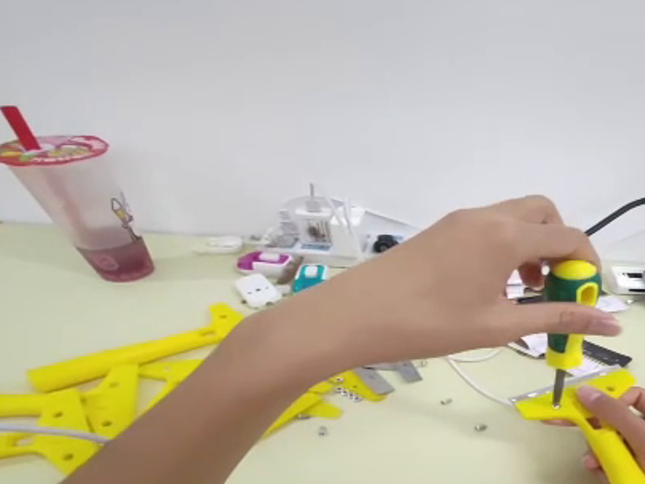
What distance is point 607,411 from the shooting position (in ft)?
0.933

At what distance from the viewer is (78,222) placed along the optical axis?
1.988 ft

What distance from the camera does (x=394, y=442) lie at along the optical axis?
0.368 meters

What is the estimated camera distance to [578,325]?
22.0 cm

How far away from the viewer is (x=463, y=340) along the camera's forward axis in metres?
0.205

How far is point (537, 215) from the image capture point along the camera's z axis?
0.805ft

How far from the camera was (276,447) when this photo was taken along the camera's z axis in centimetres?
38.4

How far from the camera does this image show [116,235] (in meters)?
0.617

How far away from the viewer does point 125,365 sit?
0.475 m
